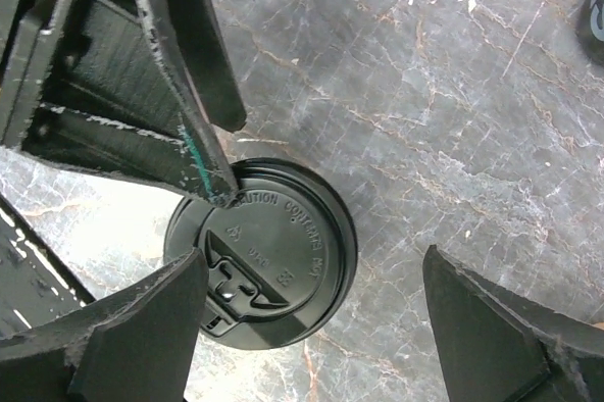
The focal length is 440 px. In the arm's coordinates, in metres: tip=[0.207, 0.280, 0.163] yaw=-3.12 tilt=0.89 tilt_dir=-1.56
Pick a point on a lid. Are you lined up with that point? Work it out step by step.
Lid: pixel (278, 243)
Where the gripper would land if lowered straight down: (313, 247)
Error right in the picture ≈ -0.016 m
Error up in the picture ≈ 0.002 m
Picture right, in the arm's axes = (cos(yaw), sin(yaw)) = (cos(-3.12), sin(-3.12)) = (-1.000, -0.022)
Picture up, in the arm's axes = (-sin(yaw), cos(yaw)) = (0.022, -1.000)
Move = error right × picture right + error up × picture up = -0.016 × (-1.000, -0.022) + 0.002 × (0.022, -1.000) = (0.016, -0.002) m
Target = tip + move = (0.207, 0.280) + (0.016, -0.002) = (0.223, 0.278) m
Length of the move = √(0.016² + (-0.002)²) = 0.016 m
Lined up (within 0.02 m)? 0.016 < 0.02, so yes
